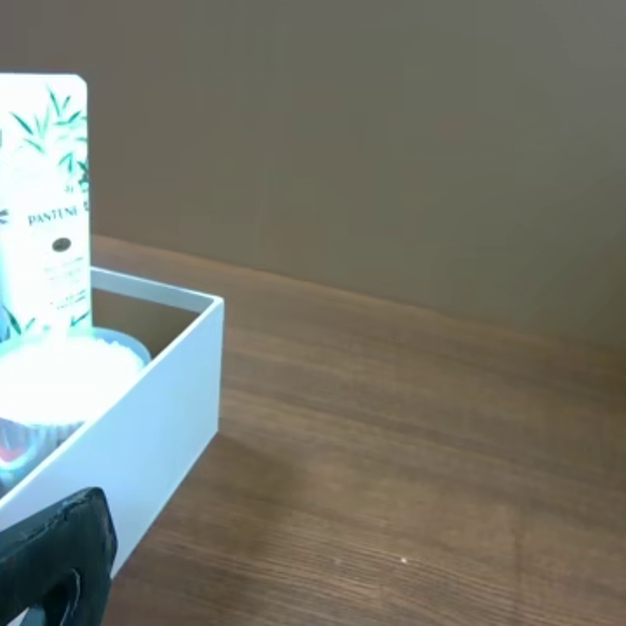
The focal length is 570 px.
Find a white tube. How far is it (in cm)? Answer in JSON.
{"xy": [18, 112], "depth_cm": 26.9}
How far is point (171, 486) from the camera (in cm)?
32.5
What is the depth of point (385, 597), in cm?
29.4
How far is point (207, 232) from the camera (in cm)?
63.0
